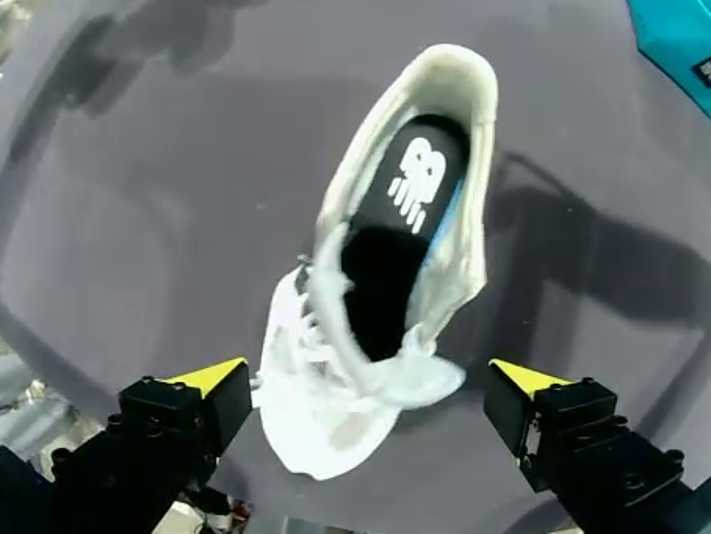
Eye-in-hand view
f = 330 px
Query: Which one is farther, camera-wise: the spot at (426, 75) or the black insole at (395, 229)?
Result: black insole at (395, 229)
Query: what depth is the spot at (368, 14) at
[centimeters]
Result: 24.1
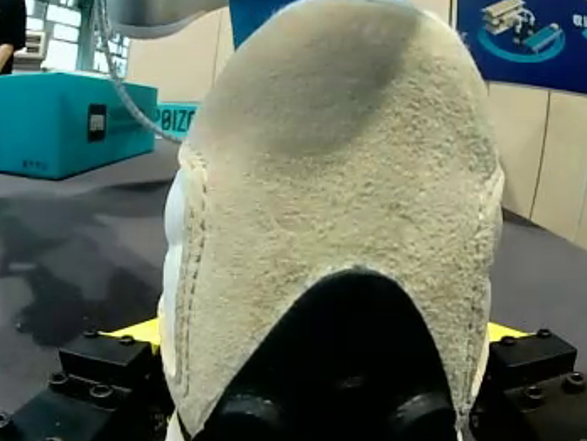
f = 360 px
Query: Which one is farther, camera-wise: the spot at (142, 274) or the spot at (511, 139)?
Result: spot at (511, 139)
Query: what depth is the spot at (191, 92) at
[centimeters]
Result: 242.1
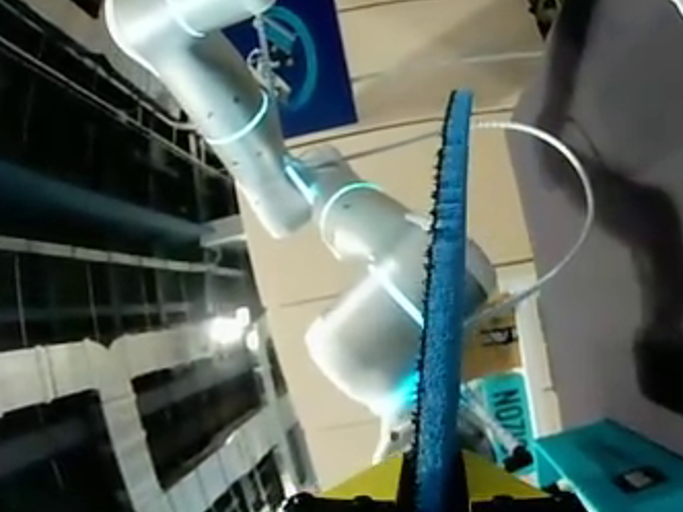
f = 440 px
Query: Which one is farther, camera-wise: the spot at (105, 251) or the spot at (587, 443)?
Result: spot at (105, 251)
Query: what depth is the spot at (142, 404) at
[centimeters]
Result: 563.7
